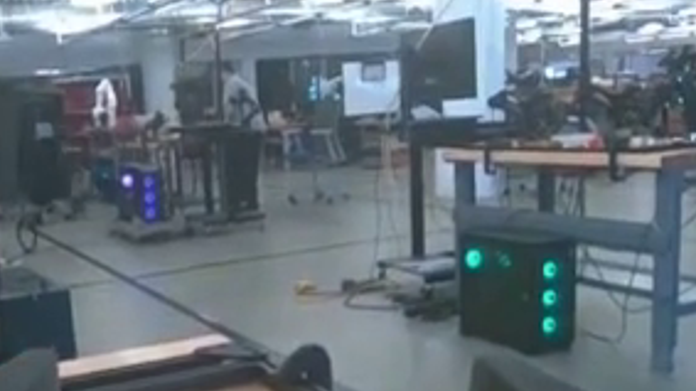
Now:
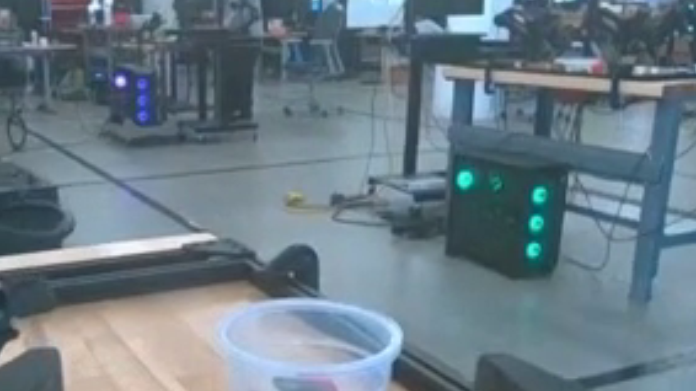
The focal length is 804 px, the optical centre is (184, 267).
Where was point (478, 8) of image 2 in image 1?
[471, 92]
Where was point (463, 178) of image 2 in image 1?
[472, 257]
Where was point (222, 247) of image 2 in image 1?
[234, 349]
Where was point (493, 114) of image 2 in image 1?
[495, 192]
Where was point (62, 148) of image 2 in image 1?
[73, 249]
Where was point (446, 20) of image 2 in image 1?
[441, 105]
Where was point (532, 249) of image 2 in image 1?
[548, 324]
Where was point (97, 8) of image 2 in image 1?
[101, 111]
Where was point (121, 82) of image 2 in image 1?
[128, 181]
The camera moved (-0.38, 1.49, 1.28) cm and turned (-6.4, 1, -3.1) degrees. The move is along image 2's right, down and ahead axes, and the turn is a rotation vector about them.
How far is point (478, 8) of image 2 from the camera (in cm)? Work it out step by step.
Match in image 1: (471, 92)
Lens distortion: small
Corrected for the turn = (471, 92) rotated by (6.4, -1, 3.1) degrees = (475, 13)
Parallax in y = 13 − 8 = 5 px, too small to triangulate
Depth by eye ≈ 342.1 cm
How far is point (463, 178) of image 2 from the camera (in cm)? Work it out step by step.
Match in image 1: (472, 257)
Lens distortion: small
Corrected for the turn = (472, 257) rotated by (6.4, -1, 3.1) degrees = (461, 182)
Parallax in y = 182 − 178 = 4 px, too small to triangulate
Depth by eye ≈ 339.0 cm
